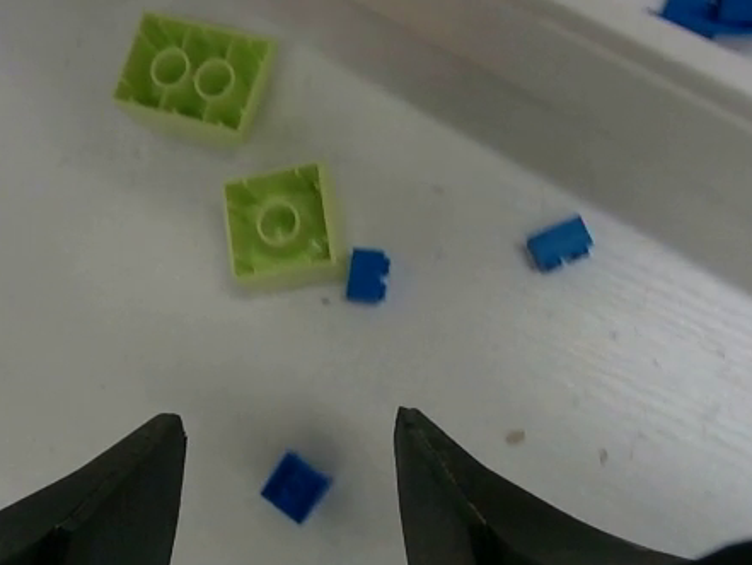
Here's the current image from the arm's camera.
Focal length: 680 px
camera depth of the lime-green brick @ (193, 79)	213 millimetres
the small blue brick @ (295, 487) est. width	16 millimetres
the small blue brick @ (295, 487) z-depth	204 millimetres
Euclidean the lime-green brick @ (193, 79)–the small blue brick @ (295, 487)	131 millimetres
